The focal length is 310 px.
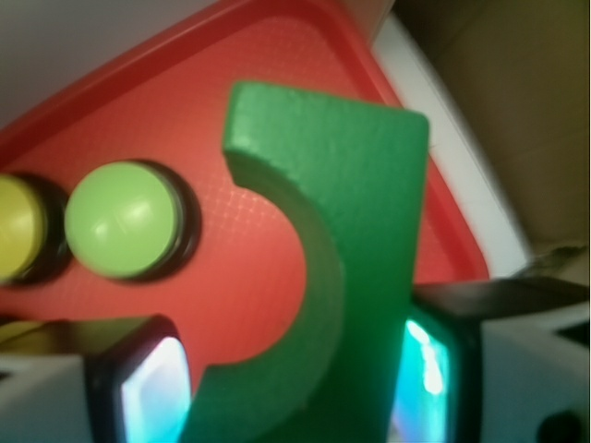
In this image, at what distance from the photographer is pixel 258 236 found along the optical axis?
0.228 m

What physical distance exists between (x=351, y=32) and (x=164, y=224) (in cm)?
19.0

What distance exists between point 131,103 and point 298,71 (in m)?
0.132

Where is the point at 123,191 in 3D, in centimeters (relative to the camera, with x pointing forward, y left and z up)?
(18.7, 9.8, 2.1)

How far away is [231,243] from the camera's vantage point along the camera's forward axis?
0.744 ft

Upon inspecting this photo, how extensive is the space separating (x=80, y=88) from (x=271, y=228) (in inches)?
6.91

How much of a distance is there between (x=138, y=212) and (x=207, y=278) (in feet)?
0.227

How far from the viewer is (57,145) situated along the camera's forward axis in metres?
0.227

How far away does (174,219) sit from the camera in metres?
0.188

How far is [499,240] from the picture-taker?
0.239 m

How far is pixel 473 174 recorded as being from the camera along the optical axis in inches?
9.50

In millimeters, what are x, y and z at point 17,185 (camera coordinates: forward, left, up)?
(186, 173, 27)

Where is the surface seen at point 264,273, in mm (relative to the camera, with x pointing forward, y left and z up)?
(227, 12, -35)

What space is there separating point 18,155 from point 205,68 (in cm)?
16.3

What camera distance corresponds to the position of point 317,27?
23.1 cm

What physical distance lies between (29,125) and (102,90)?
0.060 meters

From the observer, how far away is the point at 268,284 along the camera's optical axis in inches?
8.92

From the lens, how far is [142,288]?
0.223m
